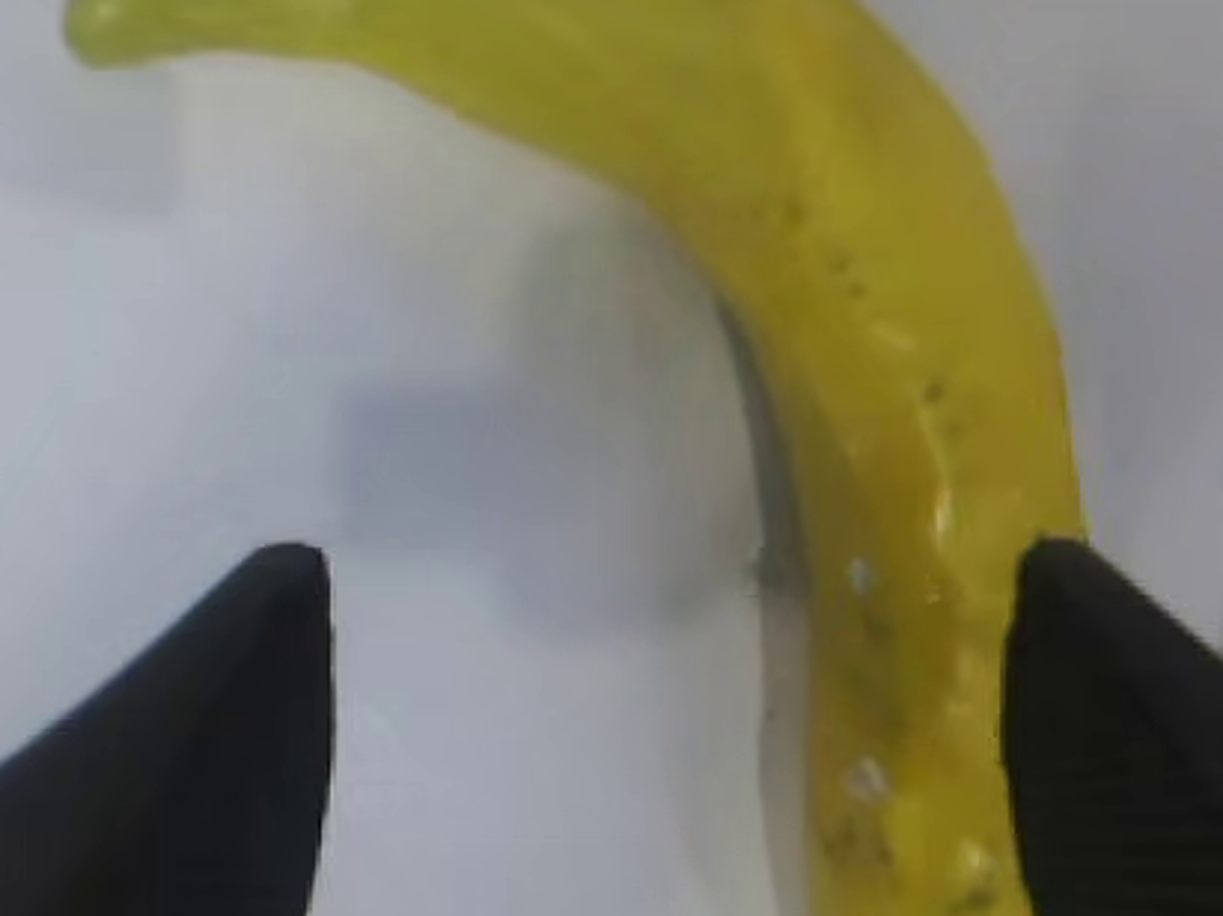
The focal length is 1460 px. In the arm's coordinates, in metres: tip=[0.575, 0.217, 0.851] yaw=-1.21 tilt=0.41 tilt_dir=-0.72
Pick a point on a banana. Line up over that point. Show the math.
Banana: pixel (590, 10)
Where the gripper would land: (468, 417)
Gap right in the image ≈ 0.005 m
Gap up in the image ≈ 0.051 m
Image right, in the arm's axes = (cos(yaw), sin(yaw)) = (cos(-1.21), sin(-1.21)) = (0.353, -0.936)
Image up, in the arm's axes = (-sin(yaw), cos(yaw)) = (0.936, 0.353)
Move = gap right × image right + gap up × image up = 0.005 × (0.353, -0.936) + 0.051 × (0.936, 0.353) = (0.050, 0.013) m
Target = tip + move = (0.575, 0.217) + (0.050, 0.013) = (0.625, 0.230) m
Distance to move = √(0.050² + 0.013²) = 0.052 m
Lined up before the move (within 0.02 m)? 0.052 ≥ 0.02, so no
